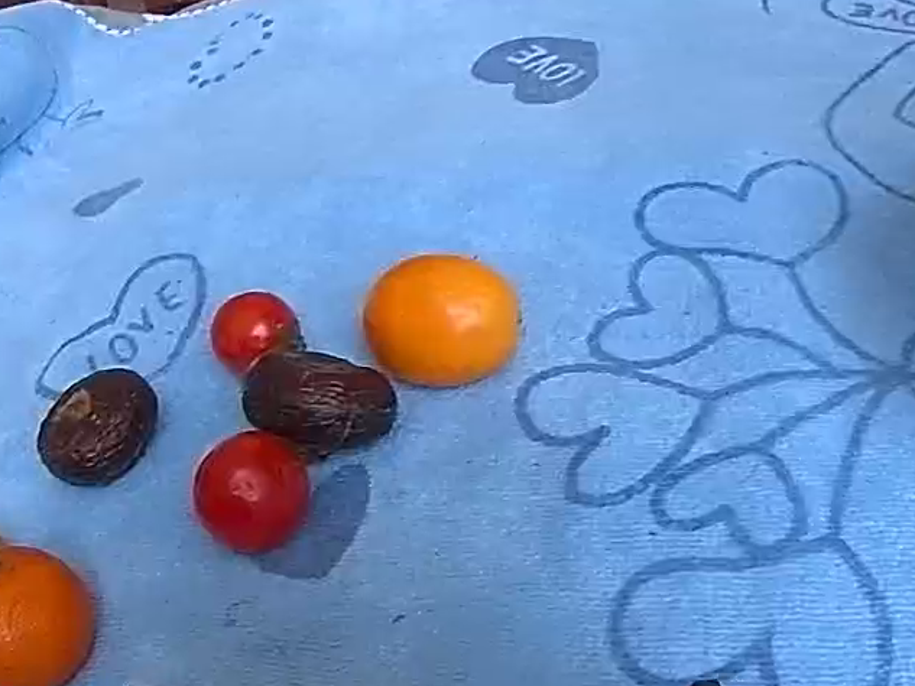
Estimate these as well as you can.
- Which half of the frame is the worse place to drop a tool that must not touch the brown round fruit at x=96, y=431, left or right?
= left
- Tap the brown round fruit at x=96, y=431 on its left side, camera view. Does the brown round fruit at x=96, y=431 end up closer or farther, relative to the small brownish fruit at x=328, y=405?
= closer
